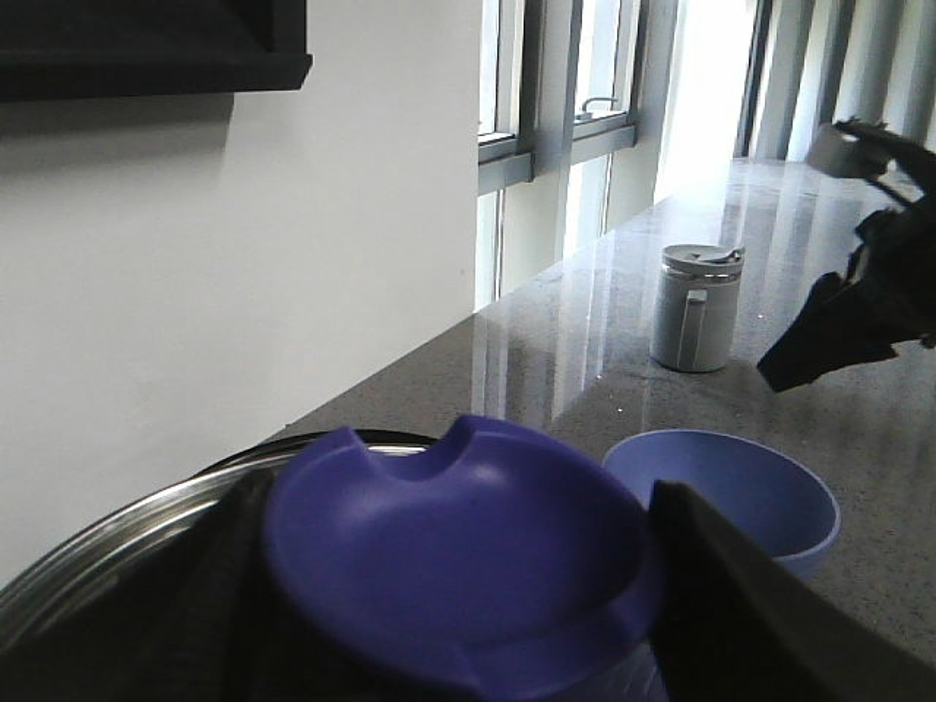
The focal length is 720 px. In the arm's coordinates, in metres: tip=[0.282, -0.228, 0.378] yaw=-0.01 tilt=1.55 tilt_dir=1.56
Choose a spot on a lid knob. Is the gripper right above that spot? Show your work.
Lid knob: at (454, 527)
Going straight down, the gripper lands at: (466, 526)
Error right in the picture ≈ -0.002 m
Error up in the picture ≈ -0.008 m
Picture right, in the arm's axes = (cos(yaw), sin(yaw)) = (cos(-0.01), sin(-0.01)) = (1.000, -0.010)
Picture up, in the arm's axes = (-sin(yaw), cos(yaw)) = (0.010, 1.000)
Move = error right × picture right + error up × picture up = -0.002 × (1.000, -0.010) + (-0.008) × (0.010, 1.000) = (-0.002, -0.008) m
Goal = tip + move = (0.282, -0.228) + (-0.002, -0.008) = (0.280, -0.236) m
Length of the move = √((-0.002)² + (-0.008)²) = 0.008 m
Lined up (within 0.02 m)? 0.008 < 0.02, so yes
